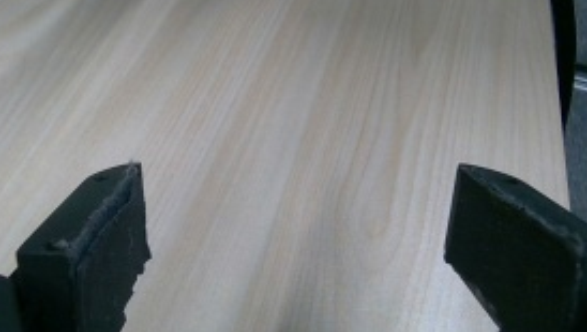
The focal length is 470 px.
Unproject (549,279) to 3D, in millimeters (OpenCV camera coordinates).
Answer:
(40, 18, 76)

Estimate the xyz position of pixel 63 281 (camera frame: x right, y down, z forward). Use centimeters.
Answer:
(-3.2, 1.6, 6.3)

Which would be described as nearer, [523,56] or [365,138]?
[365,138]

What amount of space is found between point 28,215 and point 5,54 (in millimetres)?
85

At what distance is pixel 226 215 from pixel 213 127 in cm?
4.0

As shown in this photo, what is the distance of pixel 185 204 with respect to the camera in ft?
0.53

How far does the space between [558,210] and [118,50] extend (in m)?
0.18

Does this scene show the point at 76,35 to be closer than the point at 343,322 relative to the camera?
No

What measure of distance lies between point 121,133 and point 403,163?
111 mm

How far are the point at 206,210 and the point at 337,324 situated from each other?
0.189 feet

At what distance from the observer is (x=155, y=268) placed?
0.480 ft

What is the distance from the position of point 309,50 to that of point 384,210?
0.289ft

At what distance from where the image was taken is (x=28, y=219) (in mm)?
149

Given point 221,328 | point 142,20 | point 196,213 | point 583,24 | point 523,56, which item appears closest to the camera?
point 221,328

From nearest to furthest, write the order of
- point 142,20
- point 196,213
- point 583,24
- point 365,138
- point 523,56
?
point 196,213
point 365,138
point 142,20
point 523,56
point 583,24

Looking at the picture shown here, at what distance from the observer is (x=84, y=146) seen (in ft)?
0.56

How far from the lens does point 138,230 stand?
90 millimetres

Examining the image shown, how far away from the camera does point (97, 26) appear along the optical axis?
0.687ft

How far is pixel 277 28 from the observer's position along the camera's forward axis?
0.736 ft

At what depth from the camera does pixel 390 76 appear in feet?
0.70

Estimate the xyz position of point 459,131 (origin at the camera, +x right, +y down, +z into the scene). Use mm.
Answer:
(69, -14, 200)

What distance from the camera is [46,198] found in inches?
6.10

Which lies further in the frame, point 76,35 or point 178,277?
point 76,35
